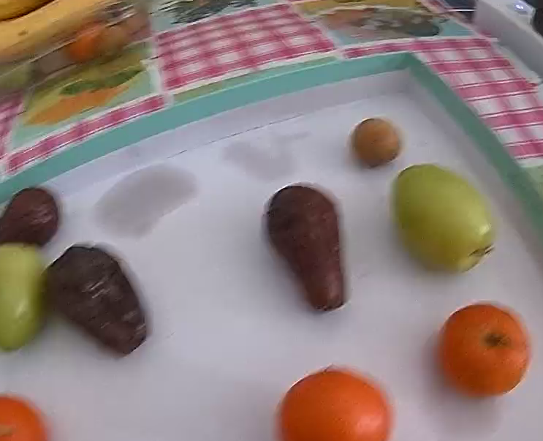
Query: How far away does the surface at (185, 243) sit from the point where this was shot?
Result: 211 millimetres
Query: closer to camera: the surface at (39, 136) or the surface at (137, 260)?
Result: the surface at (137, 260)
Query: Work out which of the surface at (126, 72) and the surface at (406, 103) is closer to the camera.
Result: the surface at (406, 103)
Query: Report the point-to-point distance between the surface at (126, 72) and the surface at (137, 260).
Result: 183 millimetres
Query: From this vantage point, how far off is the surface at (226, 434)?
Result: 153 millimetres
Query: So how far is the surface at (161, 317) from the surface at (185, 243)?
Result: 39 millimetres
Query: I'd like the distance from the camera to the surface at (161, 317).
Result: 187 millimetres
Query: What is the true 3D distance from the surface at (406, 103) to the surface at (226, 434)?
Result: 210 millimetres
